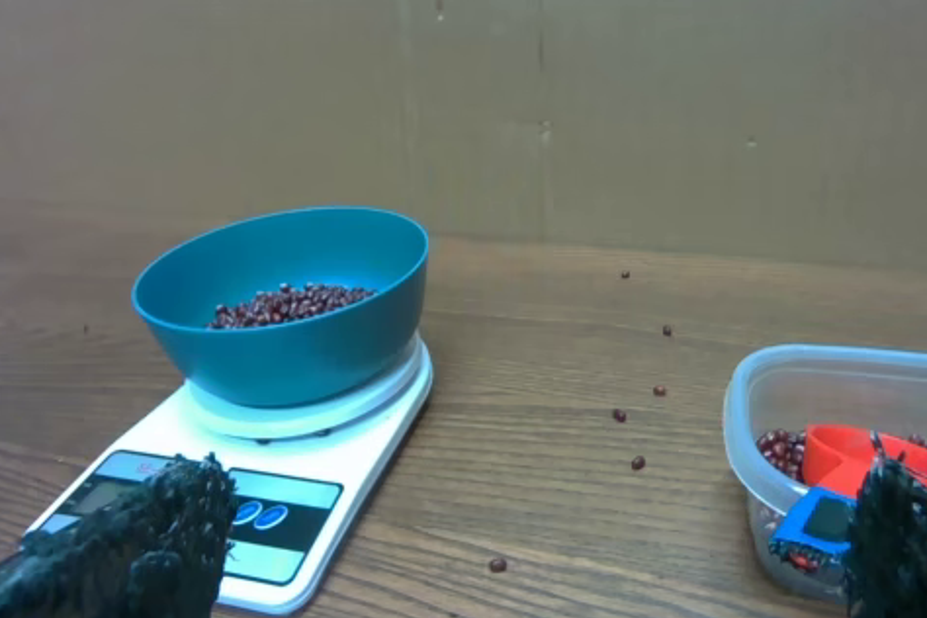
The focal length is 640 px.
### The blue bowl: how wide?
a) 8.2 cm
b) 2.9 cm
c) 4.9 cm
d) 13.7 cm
d) 13.7 cm

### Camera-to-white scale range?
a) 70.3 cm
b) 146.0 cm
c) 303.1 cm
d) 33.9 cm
d) 33.9 cm

